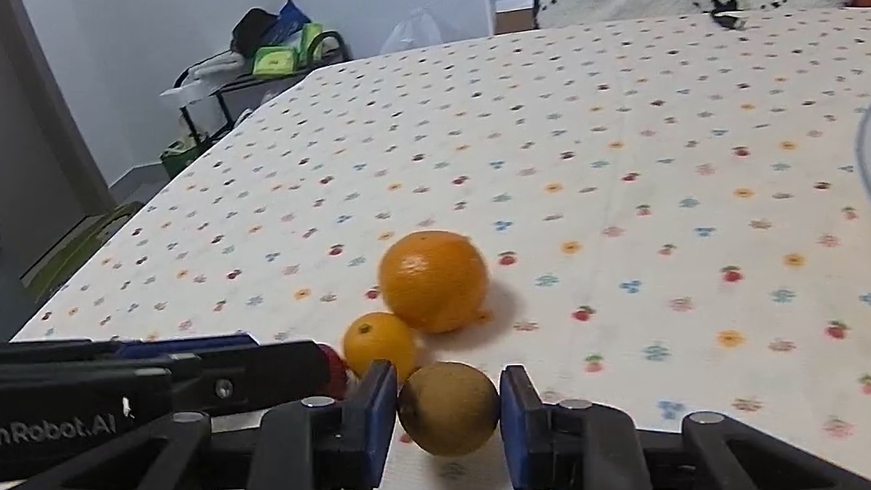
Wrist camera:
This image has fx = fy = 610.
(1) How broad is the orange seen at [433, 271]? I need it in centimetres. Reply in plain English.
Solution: A grasp on the orange seen at [433, 271] requires a jaw opening of about 3.7cm.
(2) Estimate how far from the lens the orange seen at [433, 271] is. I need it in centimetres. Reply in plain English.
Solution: The depth of the orange seen at [433, 271] is 20.3cm.
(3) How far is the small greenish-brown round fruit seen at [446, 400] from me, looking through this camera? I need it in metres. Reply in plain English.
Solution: Measured from the camera, the small greenish-brown round fruit seen at [446, 400] is 0.126m away.
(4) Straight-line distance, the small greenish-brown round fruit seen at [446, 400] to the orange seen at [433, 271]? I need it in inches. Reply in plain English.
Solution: distance from the small greenish-brown round fruit seen at [446, 400] to the orange seen at [433, 271] is roughly 3.2in
